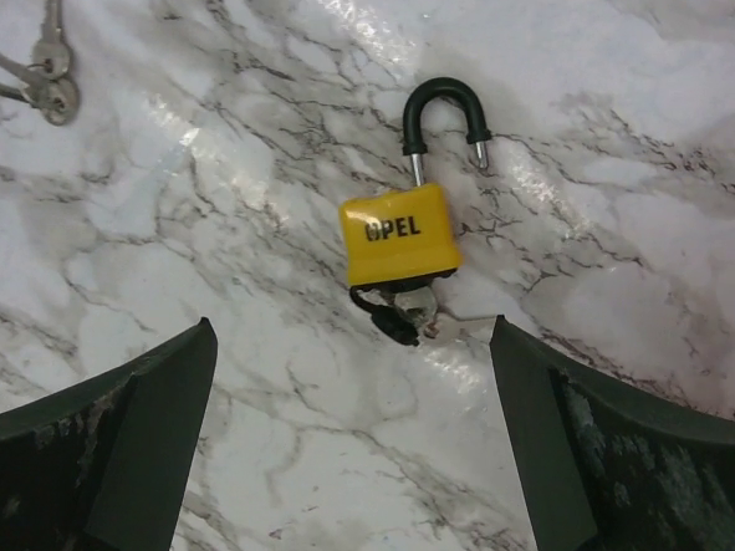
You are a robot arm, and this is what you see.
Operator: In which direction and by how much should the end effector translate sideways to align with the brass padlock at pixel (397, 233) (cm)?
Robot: Just about 1.7 cm to the right.
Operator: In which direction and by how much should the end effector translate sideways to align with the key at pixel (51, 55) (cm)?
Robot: Just about 13.8 cm to the left.
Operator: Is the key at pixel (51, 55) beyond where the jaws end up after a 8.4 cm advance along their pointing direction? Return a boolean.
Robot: True
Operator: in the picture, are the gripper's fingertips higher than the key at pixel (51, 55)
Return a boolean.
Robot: False.
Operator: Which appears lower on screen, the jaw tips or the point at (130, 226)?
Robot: The jaw tips are lower in the photo.
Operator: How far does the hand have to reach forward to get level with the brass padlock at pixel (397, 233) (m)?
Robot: 0.056 m more.
